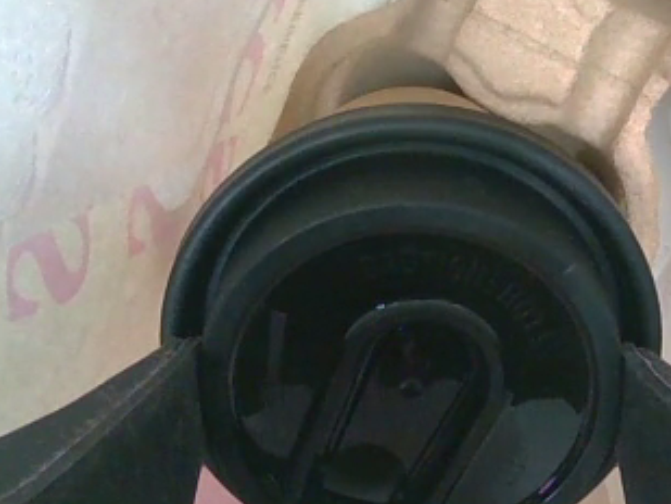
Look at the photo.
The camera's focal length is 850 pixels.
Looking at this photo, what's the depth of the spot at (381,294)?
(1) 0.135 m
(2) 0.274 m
(1) 0.135 m
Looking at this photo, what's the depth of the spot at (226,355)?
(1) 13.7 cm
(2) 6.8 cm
(1) 13.7 cm
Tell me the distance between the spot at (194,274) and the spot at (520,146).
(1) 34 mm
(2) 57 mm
(2) 57 mm
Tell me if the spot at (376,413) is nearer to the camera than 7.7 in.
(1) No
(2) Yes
(2) Yes
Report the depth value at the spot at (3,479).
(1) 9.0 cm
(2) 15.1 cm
(1) 9.0 cm
